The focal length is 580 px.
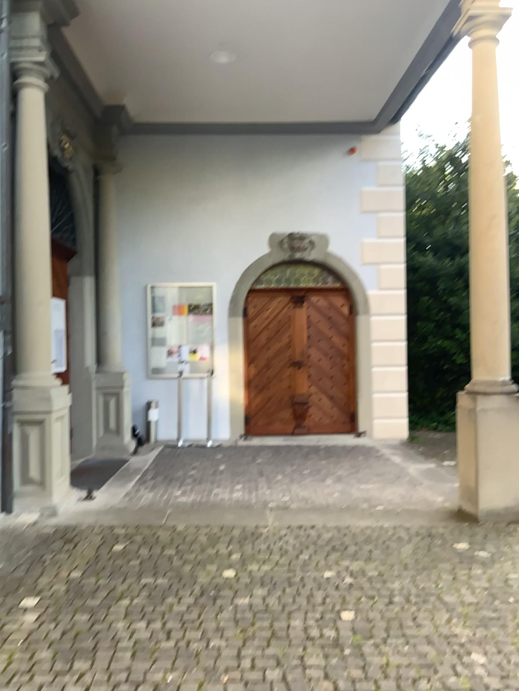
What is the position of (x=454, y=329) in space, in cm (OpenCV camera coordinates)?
(161, -7, 474)

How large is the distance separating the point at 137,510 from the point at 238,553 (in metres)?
1.23

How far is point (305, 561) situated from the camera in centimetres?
380

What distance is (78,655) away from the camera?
8.43 feet

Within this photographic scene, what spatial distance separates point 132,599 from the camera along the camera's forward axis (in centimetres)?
317

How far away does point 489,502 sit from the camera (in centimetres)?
423

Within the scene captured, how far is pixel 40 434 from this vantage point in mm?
4609

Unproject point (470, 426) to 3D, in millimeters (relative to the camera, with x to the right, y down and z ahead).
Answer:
(1529, 639, 4168)

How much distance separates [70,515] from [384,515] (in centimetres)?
253

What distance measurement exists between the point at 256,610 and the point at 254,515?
5.64ft

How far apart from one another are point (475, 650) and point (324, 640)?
697mm

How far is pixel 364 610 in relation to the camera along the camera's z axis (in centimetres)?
308

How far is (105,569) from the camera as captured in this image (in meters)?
3.60

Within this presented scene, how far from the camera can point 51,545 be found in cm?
400

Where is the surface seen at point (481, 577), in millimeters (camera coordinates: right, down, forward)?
(1371, 1477, 3557)

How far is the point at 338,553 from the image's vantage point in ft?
13.0
